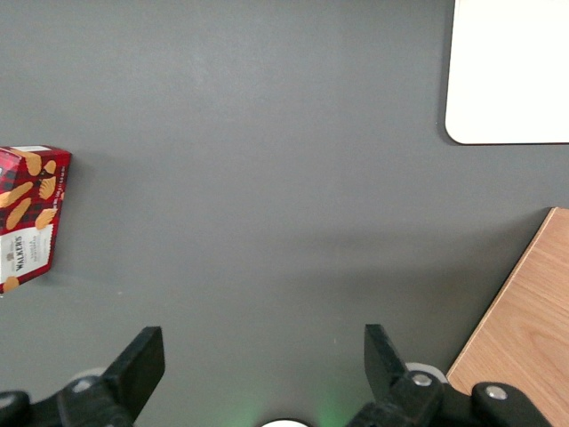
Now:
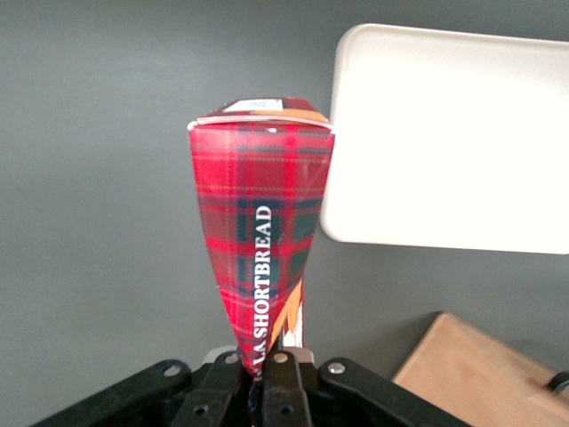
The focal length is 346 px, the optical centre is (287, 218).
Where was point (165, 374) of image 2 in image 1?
on the gripper
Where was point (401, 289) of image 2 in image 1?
[512, 187]
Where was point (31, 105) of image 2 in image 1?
[201, 47]
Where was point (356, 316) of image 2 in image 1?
[472, 214]
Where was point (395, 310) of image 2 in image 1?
[507, 206]
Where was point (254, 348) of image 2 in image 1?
moved
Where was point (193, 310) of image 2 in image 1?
[330, 217]
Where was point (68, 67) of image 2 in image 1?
[230, 12]
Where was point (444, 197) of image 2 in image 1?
[549, 98]
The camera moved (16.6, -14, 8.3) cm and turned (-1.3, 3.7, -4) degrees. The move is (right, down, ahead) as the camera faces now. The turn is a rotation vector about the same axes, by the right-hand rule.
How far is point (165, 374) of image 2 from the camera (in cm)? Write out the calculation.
Match in image 1: it moves with the camera, so can't triangulate
Estimated depth ~ 10.6 cm
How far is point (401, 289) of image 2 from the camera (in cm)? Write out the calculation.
Match in image 1: (512, 187)
Lens distortion: small
With the camera's turn undone = (512, 187) rotated by (1.3, -3.7, 4) degrees = (484, 195)
Parallax in y = 195 - 289 = -94 px
Pixels from centre = 195 - 218 = -23 px
Depth = (focal length * move down - pixels from centre * move ahead) / parallax = (346 * (-14) - (-23) * 8.3) / (-94) = (-4844 - (-190.9)) / (-94) = -4653.1 / (-94) = 49.5 cm
